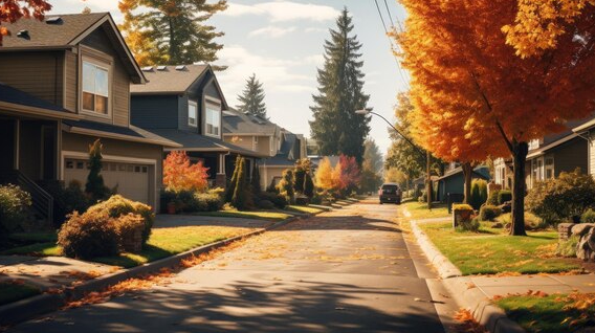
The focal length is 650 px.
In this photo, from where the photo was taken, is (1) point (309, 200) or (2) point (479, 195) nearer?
(2) point (479, 195)

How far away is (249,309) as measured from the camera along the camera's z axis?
8.46 m

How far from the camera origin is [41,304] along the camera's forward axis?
848 cm

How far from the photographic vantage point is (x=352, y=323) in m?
7.71

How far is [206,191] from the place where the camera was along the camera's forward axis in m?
35.1

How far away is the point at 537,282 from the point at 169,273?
6.45 meters

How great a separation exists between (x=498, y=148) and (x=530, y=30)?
11.9 m

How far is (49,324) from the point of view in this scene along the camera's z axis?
7.61 meters

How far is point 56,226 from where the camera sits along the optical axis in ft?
64.2

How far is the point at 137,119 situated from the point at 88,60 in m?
13.4

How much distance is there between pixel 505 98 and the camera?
53.8ft

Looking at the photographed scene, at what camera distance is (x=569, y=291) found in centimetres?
890

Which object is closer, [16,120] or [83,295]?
[83,295]

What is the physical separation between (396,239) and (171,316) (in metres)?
13.7

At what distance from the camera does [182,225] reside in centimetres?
2247

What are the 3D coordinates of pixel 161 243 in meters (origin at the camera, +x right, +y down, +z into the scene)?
(-3.29, 1.87, 15.65)

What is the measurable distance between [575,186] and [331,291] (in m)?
13.9

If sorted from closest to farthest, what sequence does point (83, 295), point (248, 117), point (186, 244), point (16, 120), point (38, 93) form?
point (83, 295)
point (186, 244)
point (16, 120)
point (38, 93)
point (248, 117)

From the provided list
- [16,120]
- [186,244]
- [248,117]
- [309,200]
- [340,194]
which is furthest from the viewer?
[340,194]

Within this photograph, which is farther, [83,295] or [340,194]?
[340,194]

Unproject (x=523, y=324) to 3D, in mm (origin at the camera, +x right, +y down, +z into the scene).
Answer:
(2410, 1684, 6964)

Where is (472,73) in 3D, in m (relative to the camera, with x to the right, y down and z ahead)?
(4.61, -2.44, 17.11)

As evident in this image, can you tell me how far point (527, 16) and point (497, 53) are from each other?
5.53 meters
